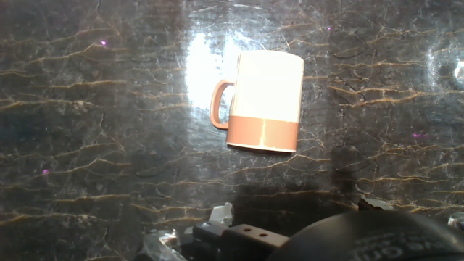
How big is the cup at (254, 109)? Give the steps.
Physical span ≈ 10.6 cm
Endpoints: (251, 148), (261, 50)
Span in pixels = √((261 - 251)² + (148 - 50)²) = 99 px
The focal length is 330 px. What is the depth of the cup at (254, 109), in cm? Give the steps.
Distance = focal length × physical span / span in pixels = 330 × 10.6 / 99 = 35.3 cm
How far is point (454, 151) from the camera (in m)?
0.424
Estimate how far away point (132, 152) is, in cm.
42.5
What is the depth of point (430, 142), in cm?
42.4
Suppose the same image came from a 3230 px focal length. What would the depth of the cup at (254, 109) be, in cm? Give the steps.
Distance = focal length × physical span / span in pixels = 3230 × 10.6 / 99 = 345.8 cm
